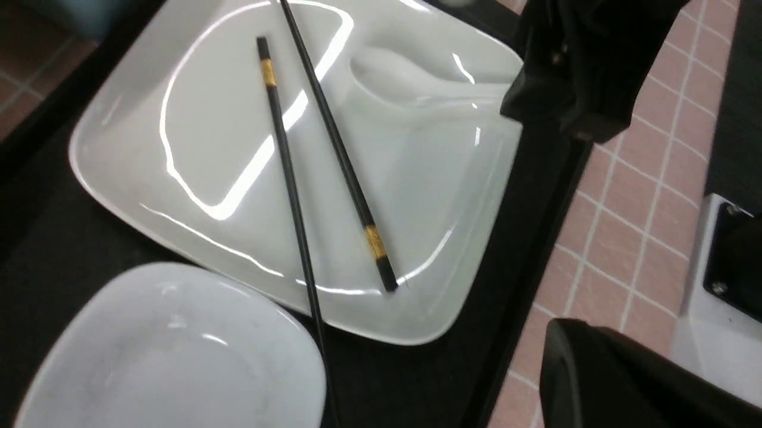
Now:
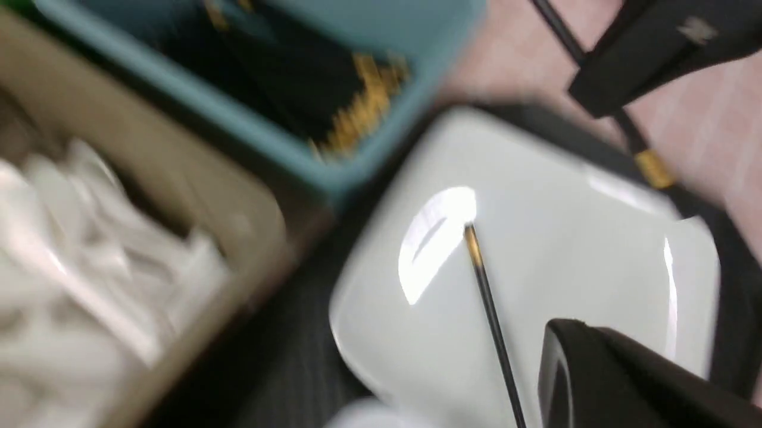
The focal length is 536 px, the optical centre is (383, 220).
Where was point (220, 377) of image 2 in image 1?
out of view
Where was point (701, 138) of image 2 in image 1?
out of view
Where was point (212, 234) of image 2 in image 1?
out of view
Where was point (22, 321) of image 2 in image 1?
out of view
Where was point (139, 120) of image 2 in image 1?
out of view
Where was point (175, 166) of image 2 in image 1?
out of view
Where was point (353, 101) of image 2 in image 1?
out of view
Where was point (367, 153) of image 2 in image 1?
out of view
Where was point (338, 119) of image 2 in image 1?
out of view
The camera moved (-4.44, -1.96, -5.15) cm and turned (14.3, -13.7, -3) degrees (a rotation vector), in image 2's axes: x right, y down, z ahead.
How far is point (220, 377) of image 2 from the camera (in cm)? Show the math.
Same point in image 1: out of view, so can't triangulate
Depth ≈ 36.2 cm
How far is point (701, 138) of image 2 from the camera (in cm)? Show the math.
Same point in image 1: out of view, so can't triangulate
Depth ≈ 50.6 cm
